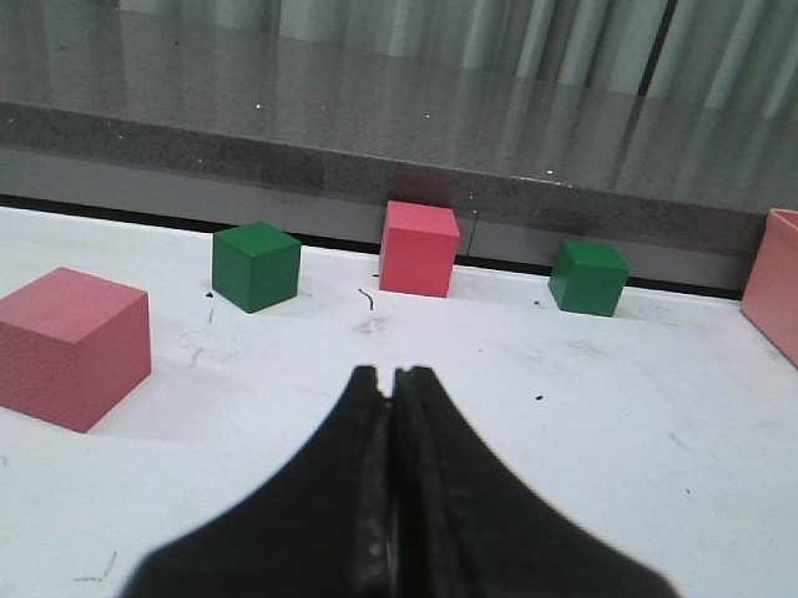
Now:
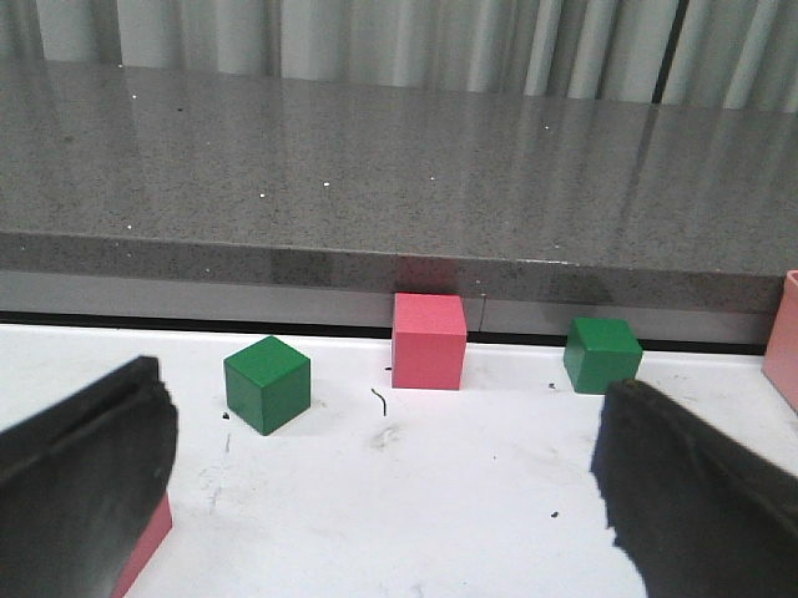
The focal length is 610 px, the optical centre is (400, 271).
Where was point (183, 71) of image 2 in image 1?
[180, 20]
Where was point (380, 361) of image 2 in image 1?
[368, 270]
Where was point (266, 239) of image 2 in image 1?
[262, 135]
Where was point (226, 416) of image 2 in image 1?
[210, 295]
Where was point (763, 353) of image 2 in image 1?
[741, 296]
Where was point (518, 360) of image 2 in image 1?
[504, 281]
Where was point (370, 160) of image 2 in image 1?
[367, 97]
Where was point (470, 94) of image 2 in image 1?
[464, 68]
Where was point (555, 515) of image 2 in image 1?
[539, 398]
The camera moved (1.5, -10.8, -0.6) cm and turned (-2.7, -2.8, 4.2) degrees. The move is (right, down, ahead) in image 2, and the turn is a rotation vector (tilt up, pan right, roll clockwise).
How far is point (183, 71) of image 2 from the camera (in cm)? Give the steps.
In image 1: (180, 20)
Lens distortion: small
Corrected for the turn = (180, 20) rotated by (2.7, 2.8, -4.2) degrees = (190, 6)
Parallax in y = 6 - 71 = -65 px
Pixels from centre = 6 - 271 = -265 px
Depth = (focal length × move down - pixels from centre × move ahead) / parallax = (610 × (-10.8) - (-265) × (-0.6)) / (-65) = (-6588 - 159) / (-65) = -6747 / (-65) = 103.8 cm
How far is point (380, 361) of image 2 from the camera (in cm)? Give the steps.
In image 1: (368, 270)
Lens distortion: small
Corrected for the turn = (368, 270) rotated by (2.7, 2.8, -4.2) degrees = (397, 243)
Parallax in y = 243 - 361 = -118 px
Pixels from centre = 243 - 271 = -28 px
Depth = (focal length × move down - pixels from centre × move ahead) / parallax = (610 × (-10.8) - (-28) × (-0.6)) / (-118) = (-6588 - 16.8) / (-118) = -6604.8 / (-118) = 56.0 cm
